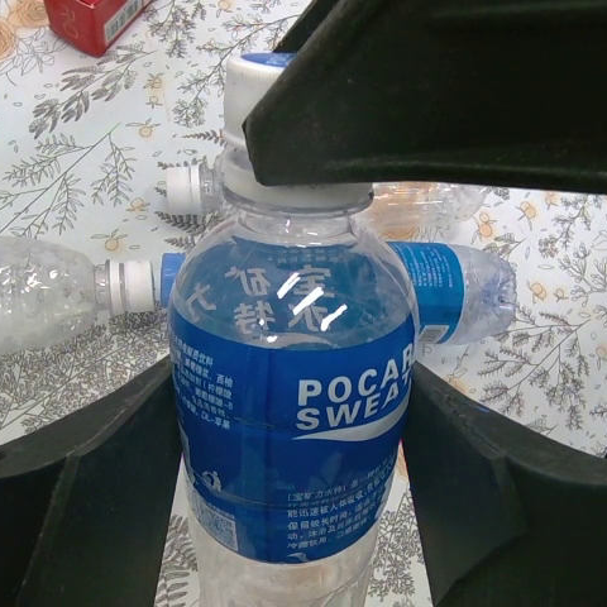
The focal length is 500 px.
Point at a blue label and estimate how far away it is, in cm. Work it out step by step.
Location: (431, 264)
Opposite edges: (421, 243), (451, 335)
Span in the image = sqrt((451 - 421)**2 + (335 - 243)**2) = 97 px
True span ~ 6.1 cm
Depth = focal length * true span / span in the image = 500 * 6.1 / 97 = 31.4 cm
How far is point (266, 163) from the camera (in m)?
0.083
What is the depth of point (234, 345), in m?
0.099
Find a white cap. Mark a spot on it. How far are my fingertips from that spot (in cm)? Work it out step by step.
Where the fingertips would meet: pixel (292, 368), depth ~ 14.9 cm
White cap: pixel (132, 281), depth ~ 27.3 cm
Forward = object depth - fingertip depth = 27.3 - 14.9 = 12.4 cm
Right of the fingertips ~ -9.0 cm
Down from the fingertips ~ -3.3 cm
Total distance = sqrt(forward**2 + right**2 + down**2) = sqrt(12.4**2 + (-9.0)**2 + (-3.3)**2) = 15.7 cm
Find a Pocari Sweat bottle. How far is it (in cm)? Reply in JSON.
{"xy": [295, 306], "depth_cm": 9.9}
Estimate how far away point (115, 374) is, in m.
0.301
